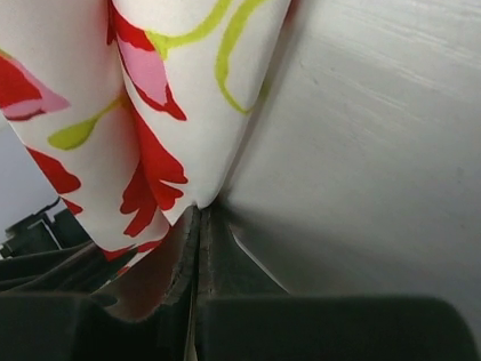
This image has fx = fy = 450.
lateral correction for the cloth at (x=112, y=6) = Left 2.1 centimeters.
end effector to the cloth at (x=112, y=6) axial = 1.6 centimeters.
